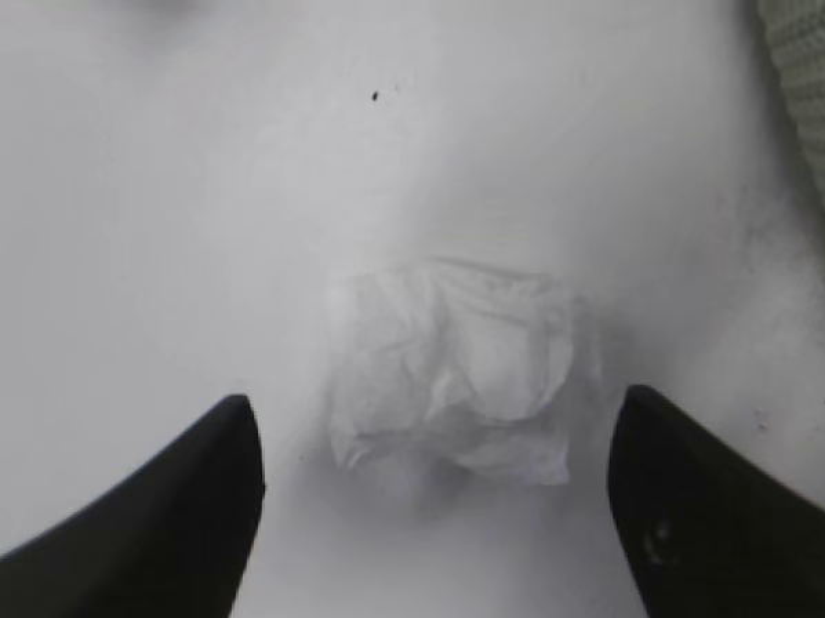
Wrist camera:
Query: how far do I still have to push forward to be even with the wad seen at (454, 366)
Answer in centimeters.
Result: The wad seen at (454, 366): 3.1 cm.
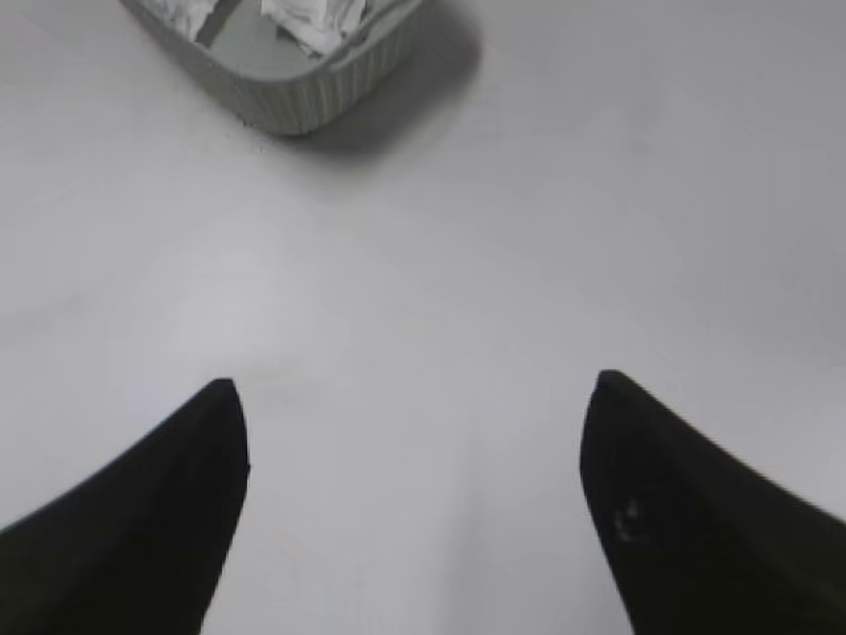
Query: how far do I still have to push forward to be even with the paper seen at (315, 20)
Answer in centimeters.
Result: The paper seen at (315, 20): 31.8 cm.
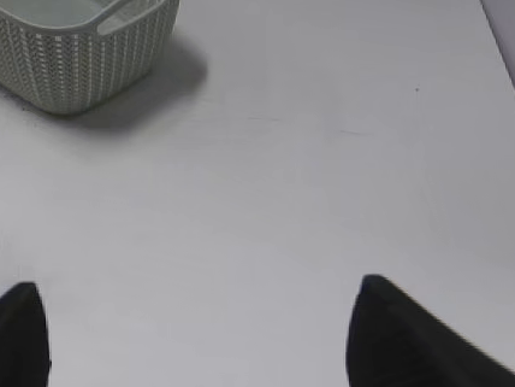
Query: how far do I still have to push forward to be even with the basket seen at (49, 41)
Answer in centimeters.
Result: The basket seen at (49, 41): 28.4 cm.
